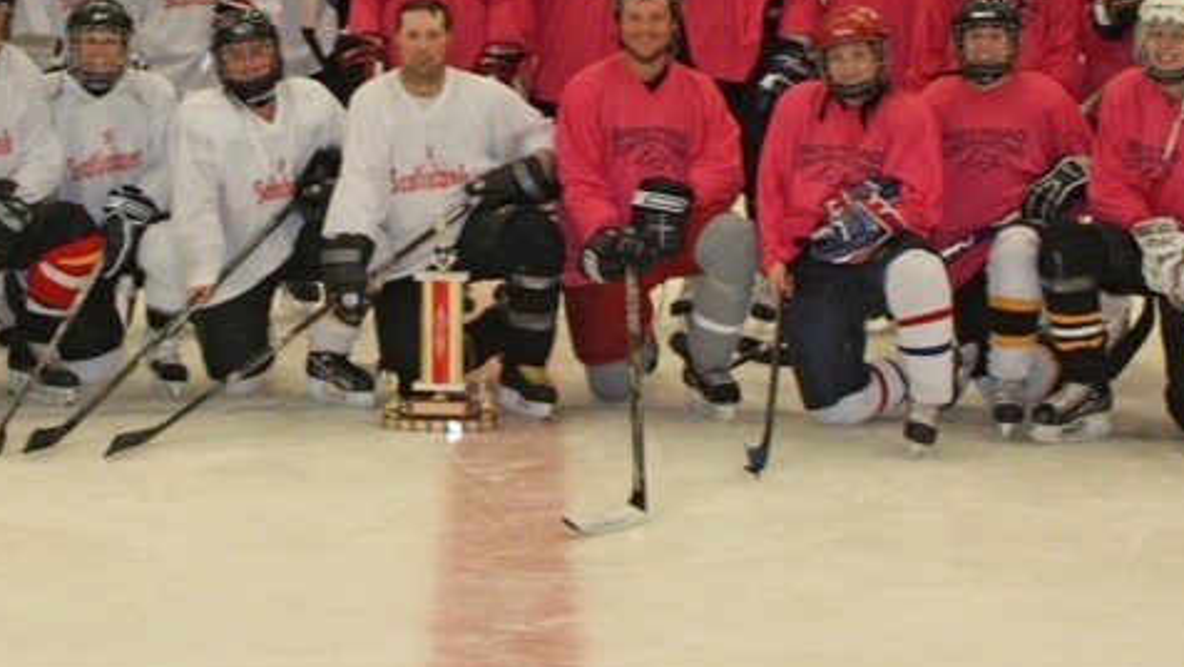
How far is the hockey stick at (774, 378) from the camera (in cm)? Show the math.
Edges: (786, 302), (752, 475)
Physical size: about 37.9 cm
Apparent size = sqrt((786 - 752)^2 + (475 - 302)^2) = 176 px
Focal length: about 2330 px
Depth = focal length * physical size / apparent size = 2330 * 37.9 / 176 = 501.7 cm
